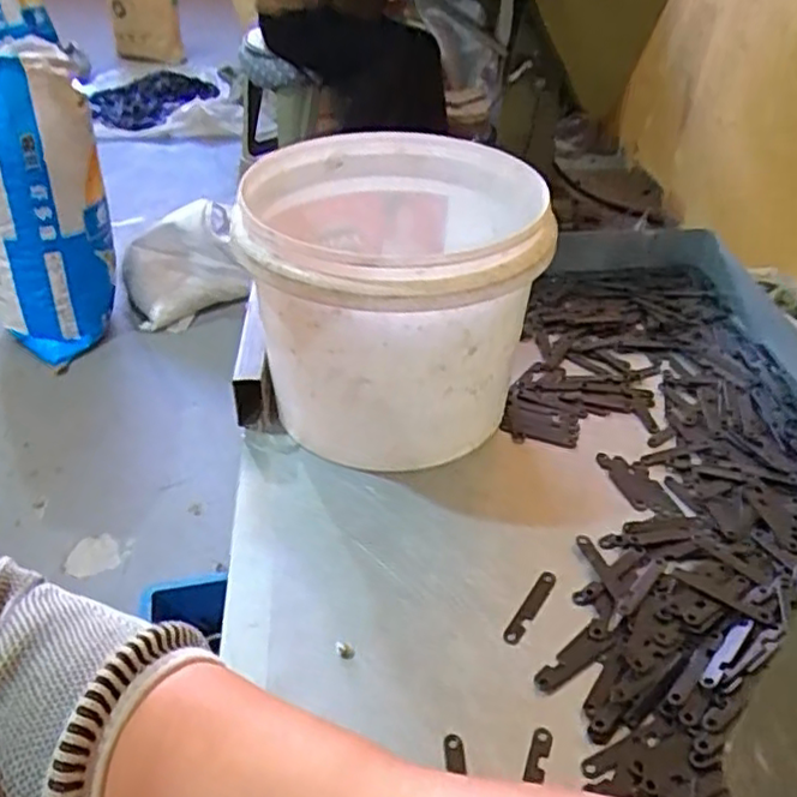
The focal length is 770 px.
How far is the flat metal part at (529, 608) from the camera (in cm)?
41.0
